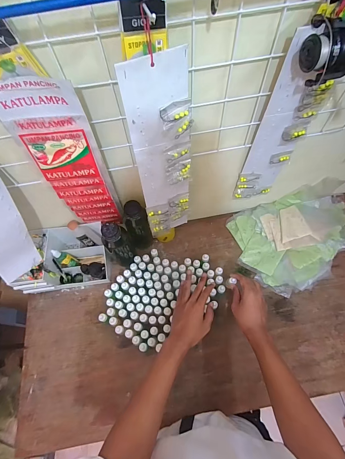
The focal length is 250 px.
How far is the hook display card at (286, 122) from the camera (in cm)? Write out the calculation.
Endpoints: (322, 25), (255, 196)
Physical size ≈ 36.7 cm
Size in the image = √((322 − 255)² + (196 − 25)²) = 184 px
Distance = focal length × physical size ÷ size in the image = 250 × 36.7 ÷ 184 = 49.9 cm
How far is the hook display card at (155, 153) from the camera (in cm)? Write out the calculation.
Endpoints: (148, 55), (186, 222)
Physical size ≈ 32.5 cm
Size in the image = √((186 − 148)² + (222 − 55)²) = 171 px
Distance = focal length × physical size ÷ size in the image = 250 × 32.5 ÷ 171 = 47.5 cm
